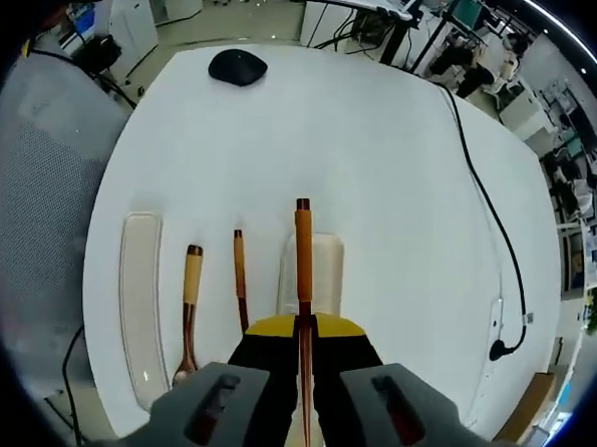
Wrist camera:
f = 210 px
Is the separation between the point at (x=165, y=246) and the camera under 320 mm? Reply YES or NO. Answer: YES
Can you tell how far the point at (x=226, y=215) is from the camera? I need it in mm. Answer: Depth: 203 mm.
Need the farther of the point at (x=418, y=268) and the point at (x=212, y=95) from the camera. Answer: I think the point at (x=212, y=95).
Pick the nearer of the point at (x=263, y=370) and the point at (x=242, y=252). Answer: Pretty sure it's the point at (x=263, y=370).
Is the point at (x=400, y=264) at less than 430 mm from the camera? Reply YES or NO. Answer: YES
